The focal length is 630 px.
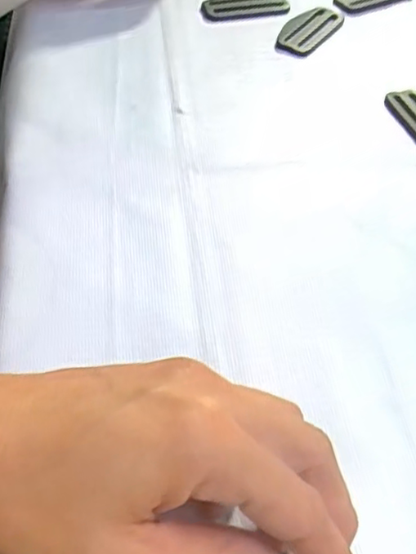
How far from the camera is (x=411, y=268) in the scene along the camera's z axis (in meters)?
0.303

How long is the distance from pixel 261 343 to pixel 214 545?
0.109 metres

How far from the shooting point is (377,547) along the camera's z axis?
8.28 inches

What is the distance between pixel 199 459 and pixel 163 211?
0.184 meters

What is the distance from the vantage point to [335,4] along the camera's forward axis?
0.473 meters

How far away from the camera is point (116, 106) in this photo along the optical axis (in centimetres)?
37.1

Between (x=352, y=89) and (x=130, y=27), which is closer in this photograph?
(x=352, y=89)

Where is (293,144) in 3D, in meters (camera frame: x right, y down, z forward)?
(0.047, -0.073, 0.358)

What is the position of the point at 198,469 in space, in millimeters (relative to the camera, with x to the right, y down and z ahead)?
(-2, 48, 155)

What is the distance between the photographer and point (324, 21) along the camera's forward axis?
0.459 metres

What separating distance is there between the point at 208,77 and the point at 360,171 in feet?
0.400

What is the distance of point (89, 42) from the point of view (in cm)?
42.4

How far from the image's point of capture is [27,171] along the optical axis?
328 millimetres

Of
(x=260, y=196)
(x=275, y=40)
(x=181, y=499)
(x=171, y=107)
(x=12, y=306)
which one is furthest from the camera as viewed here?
(x=275, y=40)

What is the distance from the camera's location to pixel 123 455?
0.152 meters

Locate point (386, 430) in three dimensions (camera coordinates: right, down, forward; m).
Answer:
(0.069, 0.059, 0.242)

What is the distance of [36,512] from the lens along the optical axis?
5.88 inches

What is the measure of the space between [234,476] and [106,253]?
157 mm

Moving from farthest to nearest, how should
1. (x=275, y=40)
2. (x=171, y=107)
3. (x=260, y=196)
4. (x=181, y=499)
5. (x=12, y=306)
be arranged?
(x=275, y=40), (x=171, y=107), (x=260, y=196), (x=12, y=306), (x=181, y=499)

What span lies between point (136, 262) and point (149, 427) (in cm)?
14.6

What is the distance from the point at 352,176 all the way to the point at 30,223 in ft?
0.552

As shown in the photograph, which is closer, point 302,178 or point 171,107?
point 302,178

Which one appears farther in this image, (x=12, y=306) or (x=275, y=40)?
(x=275, y=40)
